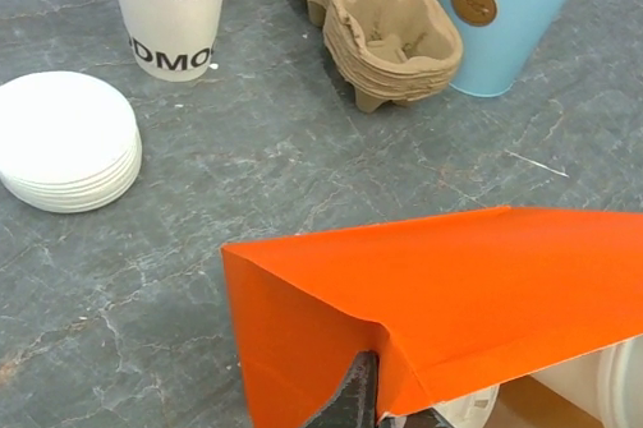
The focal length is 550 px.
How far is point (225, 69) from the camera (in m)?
0.472
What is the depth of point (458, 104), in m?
0.540
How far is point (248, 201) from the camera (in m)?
0.423
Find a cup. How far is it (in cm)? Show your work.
Pixel: (168, 13)
Edge pixels: (128, 34), (216, 34)
Size in the image = 216 − 128 = 88 px
Real size ≈ 6.4 cm
Depth = focal length × real size / size in the image = 550 × 6.4 / 88 = 40.0 cm
